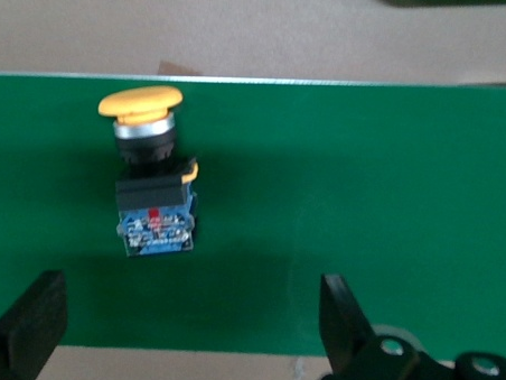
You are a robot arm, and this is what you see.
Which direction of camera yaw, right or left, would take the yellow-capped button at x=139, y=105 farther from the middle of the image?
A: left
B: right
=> B: right
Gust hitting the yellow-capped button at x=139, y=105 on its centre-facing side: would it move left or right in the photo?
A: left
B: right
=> A: left
